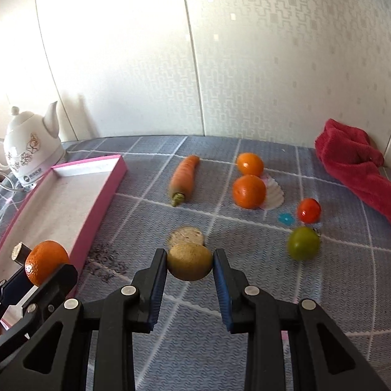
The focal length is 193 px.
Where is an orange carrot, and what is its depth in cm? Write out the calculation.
Pixel: (183, 180)
Edge pixels: (171, 177), (194, 183)
Size in the image = sqrt((194 - 171)**2 + (183 - 177)**2) = 24 px
Actual size ~ 3.0 cm
Depth = focal length * actual size / size in the image = 193 * 3.0 / 24 = 24.1 cm
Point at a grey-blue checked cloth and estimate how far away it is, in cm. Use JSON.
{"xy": [270, 273], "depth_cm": 16.5}
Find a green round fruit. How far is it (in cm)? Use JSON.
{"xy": [304, 243], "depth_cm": 15.2}
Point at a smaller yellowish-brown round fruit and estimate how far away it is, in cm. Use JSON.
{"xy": [189, 261], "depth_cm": 11.0}
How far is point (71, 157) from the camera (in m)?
0.400
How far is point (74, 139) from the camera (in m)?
0.491
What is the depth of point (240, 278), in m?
0.091
